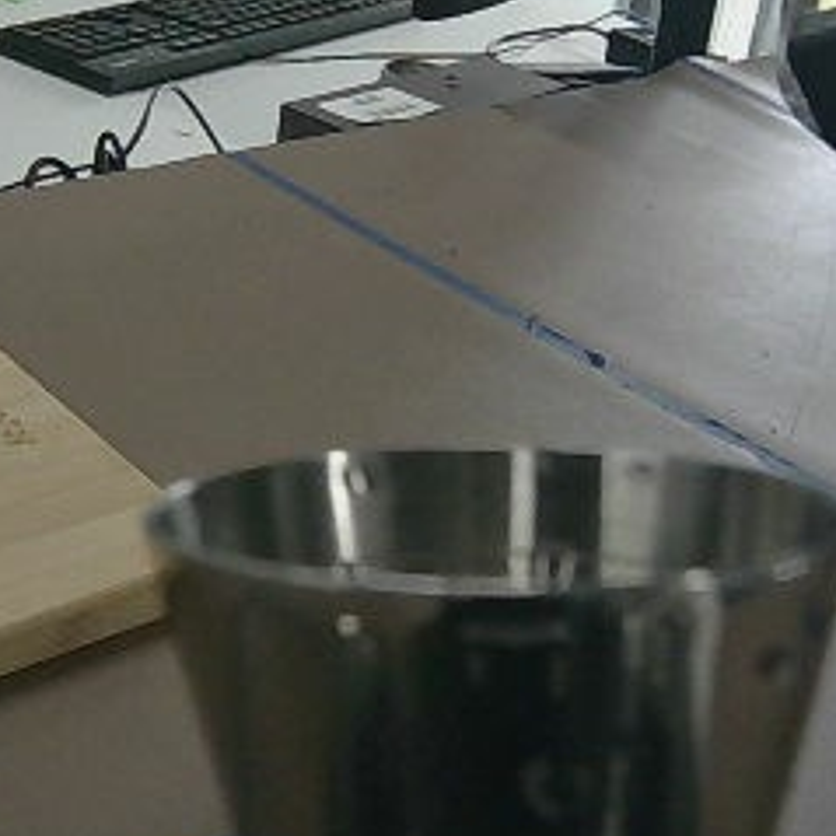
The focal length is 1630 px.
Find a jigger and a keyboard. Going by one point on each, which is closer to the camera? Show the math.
Jigger: at (501, 680), depth ~ 9.3 cm
Keyboard: at (113, 50), depth ~ 128.7 cm
Comparison: 9.3 < 128.7
Closer to the camera: jigger
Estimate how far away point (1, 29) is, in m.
1.320
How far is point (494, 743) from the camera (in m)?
0.094
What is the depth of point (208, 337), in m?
0.677
